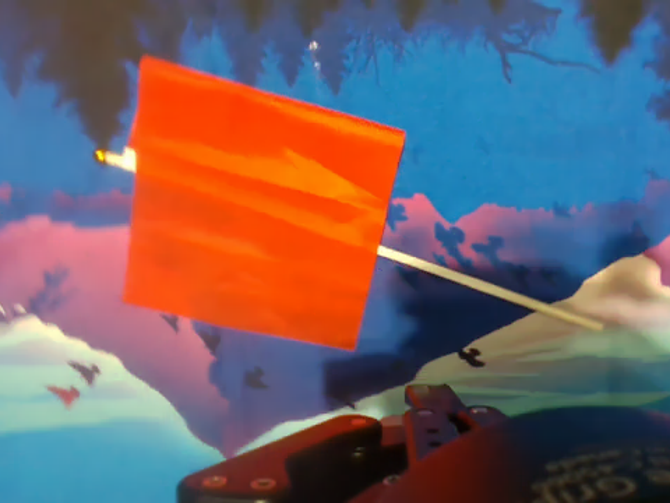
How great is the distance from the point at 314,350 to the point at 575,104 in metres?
0.20

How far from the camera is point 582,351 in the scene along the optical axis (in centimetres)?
36.5

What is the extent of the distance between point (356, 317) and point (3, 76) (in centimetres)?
23.8

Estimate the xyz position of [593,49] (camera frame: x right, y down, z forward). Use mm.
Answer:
(138, -107, 341)

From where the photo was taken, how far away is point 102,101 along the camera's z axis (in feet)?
1.14

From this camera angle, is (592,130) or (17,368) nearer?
(592,130)

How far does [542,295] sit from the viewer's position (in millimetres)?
360

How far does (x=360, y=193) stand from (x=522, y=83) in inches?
4.13

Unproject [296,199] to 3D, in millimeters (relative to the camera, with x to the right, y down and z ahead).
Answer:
(-22, -29, 353)

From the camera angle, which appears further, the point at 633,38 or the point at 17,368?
the point at 17,368

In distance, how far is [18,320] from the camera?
1.210 feet

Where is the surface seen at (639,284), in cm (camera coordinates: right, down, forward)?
(17.1, 1.8, 35.8)

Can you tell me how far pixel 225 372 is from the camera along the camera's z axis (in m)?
0.37

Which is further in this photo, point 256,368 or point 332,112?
point 256,368

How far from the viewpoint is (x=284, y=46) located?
342mm

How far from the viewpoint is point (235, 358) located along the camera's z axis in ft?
1.21

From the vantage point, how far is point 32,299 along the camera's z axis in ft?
1.20

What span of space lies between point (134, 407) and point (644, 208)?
1.029ft

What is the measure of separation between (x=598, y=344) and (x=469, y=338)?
0.07m

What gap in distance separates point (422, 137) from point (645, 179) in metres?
0.12

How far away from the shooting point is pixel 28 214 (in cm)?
35.9
